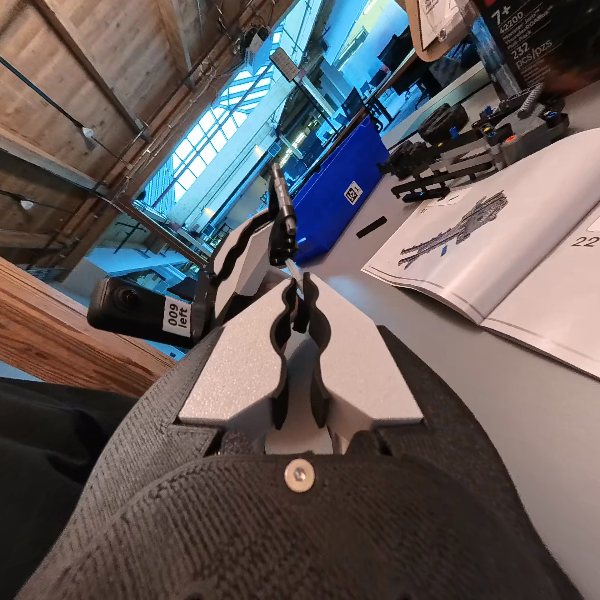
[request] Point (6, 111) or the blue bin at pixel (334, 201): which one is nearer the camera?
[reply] The blue bin at pixel (334, 201) sits closer.
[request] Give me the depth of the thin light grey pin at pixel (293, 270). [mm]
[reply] 151 mm from the camera.
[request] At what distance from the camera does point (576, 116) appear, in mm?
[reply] The depth is 203 mm.
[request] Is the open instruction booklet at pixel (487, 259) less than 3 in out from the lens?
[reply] No.
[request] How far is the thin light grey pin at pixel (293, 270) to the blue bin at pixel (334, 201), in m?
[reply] It's about 0.384 m.
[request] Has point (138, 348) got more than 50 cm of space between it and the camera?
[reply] Yes.
